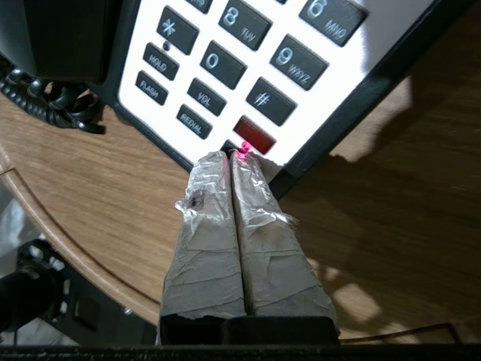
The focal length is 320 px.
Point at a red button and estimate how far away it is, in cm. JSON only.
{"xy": [254, 136], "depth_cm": 10.7}
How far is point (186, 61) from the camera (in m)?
0.106
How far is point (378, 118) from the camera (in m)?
0.120
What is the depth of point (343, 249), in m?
0.150
